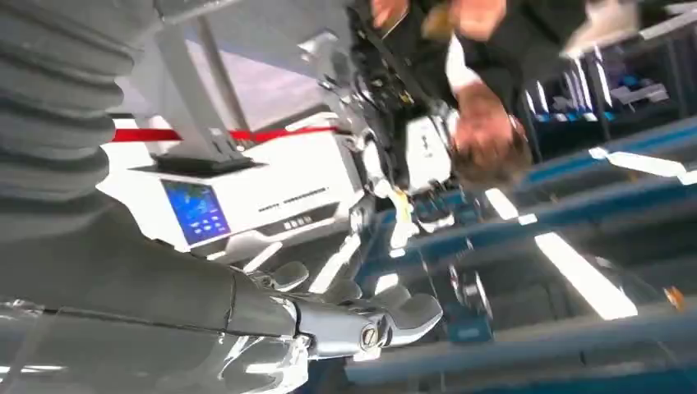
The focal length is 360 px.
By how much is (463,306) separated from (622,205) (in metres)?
2.466

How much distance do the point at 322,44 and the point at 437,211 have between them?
241.4 centimetres

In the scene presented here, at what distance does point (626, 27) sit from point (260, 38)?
2.767m

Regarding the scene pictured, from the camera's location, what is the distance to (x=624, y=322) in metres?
1.974

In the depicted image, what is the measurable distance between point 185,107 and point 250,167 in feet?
1.073

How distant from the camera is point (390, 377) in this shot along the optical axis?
7.701 feet

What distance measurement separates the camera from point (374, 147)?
2006 millimetres

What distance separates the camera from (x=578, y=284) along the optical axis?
8.121ft

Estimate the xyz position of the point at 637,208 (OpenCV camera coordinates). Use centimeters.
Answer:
(279.3, 8.9, 340.9)

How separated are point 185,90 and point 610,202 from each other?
386.6cm

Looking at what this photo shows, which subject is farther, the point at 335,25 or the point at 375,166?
the point at 335,25

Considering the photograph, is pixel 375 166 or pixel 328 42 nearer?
pixel 375 166

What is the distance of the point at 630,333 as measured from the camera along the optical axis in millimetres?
1987

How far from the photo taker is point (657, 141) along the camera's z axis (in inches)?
162.51

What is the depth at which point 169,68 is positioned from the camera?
126.4 centimetres

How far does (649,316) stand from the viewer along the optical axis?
76.58 inches

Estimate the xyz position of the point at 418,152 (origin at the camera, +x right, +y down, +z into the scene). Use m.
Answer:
(0.392, -0.268, 2.004)

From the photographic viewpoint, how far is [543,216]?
12.197ft

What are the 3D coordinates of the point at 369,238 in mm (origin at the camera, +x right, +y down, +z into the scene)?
(274, 522, 4808)

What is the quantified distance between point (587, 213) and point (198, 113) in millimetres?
3754
